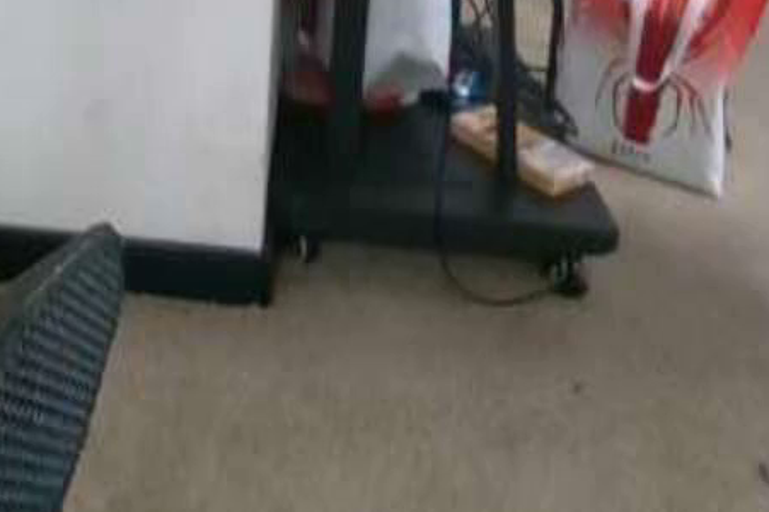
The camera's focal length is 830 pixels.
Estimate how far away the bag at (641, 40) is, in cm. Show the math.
True size: about 26.3 cm
Edge pixels: (568, 22), (739, 66)
Apparent size = sqrt((739 - 568)^2 + (66 - 22)^2) = 177 px
Depth = focal length * true size / apparent size = 830 * 26.3 / 177 = 123.3 cm
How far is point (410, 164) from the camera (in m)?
1.055
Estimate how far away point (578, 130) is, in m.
1.377
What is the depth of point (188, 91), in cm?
83.7
